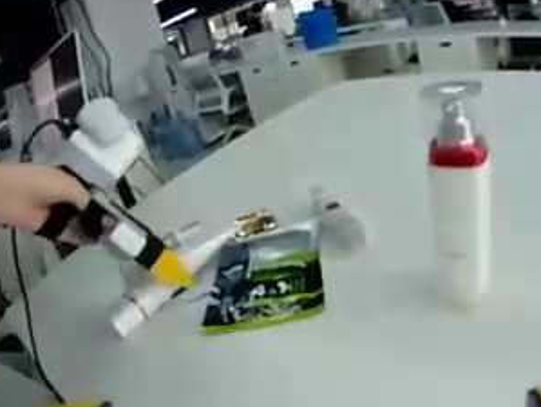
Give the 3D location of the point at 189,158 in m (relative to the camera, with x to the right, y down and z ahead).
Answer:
(-0.819, -0.457, 3.731)

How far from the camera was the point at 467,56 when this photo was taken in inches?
78.03

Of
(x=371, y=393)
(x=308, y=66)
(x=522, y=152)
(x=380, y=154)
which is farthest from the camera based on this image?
(x=308, y=66)

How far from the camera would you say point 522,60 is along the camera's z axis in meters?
2.49

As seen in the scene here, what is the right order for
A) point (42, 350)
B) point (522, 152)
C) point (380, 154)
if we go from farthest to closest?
point (380, 154) → point (522, 152) → point (42, 350)

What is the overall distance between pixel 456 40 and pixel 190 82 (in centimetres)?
261.4

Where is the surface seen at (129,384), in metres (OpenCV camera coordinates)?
(-0.130, 0.156, 0.294)

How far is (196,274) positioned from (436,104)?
1.033 ft

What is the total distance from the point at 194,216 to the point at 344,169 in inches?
9.34

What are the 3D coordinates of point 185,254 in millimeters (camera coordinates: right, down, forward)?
(-96, 55, 415)

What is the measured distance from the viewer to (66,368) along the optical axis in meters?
0.34

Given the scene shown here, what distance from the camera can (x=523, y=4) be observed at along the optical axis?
2650mm

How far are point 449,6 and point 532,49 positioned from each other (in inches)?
45.48

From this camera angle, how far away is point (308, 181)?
55.5 centimetres

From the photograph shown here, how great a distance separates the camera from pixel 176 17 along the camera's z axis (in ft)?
17.10

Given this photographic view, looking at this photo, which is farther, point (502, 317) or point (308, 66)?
point (308, 66)

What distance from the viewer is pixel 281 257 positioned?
1.293 feet

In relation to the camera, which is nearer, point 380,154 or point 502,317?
point 502,317

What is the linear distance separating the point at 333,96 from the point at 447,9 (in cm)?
315.9

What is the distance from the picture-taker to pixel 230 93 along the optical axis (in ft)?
11.48

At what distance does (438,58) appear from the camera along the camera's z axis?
2104 mm

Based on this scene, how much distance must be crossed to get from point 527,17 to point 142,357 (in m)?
3.81

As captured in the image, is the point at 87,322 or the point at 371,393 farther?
the point at 87,322
